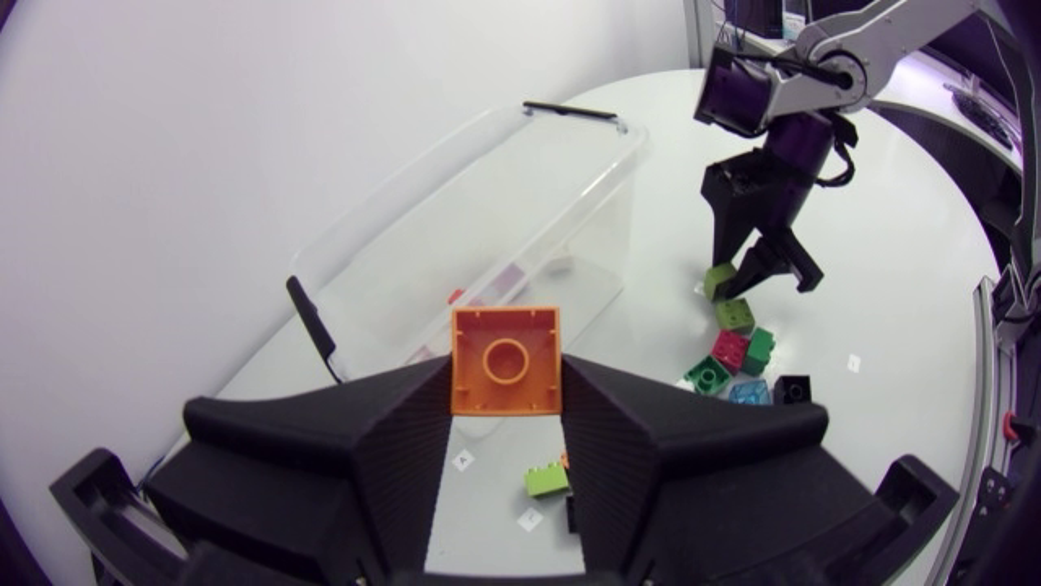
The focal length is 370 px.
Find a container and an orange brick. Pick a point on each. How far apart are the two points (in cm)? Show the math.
Container: at (407, 212), depth ≈ 34.1 cm
Orange brick: at (506, 358), depth ≈ 10.5 cm
Difference in the image plane ≈ 12.2 cm
Depth difference = 34.1 - 10.5 = 23.6 cm
Straight-line distance = √(difference in the image plane² + depth difference²) = √(12.2² + 23.6²) = 26.6 cm
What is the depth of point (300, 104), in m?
0.422
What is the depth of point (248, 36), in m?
0.323
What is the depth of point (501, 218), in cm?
41.9
